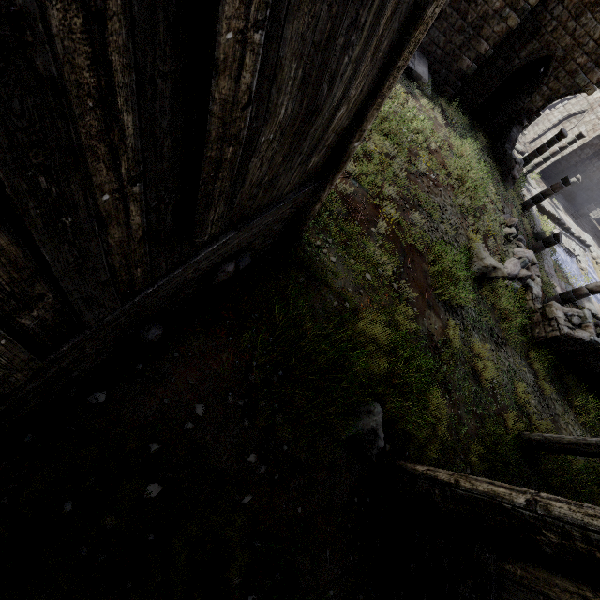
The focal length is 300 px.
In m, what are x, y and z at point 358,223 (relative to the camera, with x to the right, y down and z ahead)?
(1.19, -1.56, 6.11)

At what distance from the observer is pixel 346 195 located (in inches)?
250

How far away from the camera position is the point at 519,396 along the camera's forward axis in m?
8.99

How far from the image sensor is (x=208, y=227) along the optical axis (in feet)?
6.14

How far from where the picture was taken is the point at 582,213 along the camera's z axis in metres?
24.9

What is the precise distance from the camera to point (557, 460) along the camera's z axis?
29.0ft

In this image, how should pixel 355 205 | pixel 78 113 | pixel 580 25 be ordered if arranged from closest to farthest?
pixel 78 113 < pixel 355 205 < pixel 580 25

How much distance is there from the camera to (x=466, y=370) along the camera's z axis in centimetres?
749

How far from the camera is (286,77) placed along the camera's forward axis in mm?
1486

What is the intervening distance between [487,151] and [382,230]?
1527 centimetres

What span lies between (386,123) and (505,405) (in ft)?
28.9

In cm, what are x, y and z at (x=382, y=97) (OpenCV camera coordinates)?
(73, -180, 267)

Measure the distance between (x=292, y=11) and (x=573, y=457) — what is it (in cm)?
1414

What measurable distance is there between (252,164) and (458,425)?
23.2ft

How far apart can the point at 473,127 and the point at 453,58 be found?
3.90 metres

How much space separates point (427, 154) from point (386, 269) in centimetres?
657

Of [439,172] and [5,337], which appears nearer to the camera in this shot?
[5,337]

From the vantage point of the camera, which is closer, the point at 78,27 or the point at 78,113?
the point at 78,27

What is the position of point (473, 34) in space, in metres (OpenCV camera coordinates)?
(8.03, -12.26, 13.84)

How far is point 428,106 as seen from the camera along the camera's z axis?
12977mm

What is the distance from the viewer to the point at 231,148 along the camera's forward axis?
1417 mm

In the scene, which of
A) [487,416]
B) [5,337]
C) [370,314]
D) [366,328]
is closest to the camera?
[5,337]

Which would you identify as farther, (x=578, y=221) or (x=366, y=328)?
(x=578, y=221)
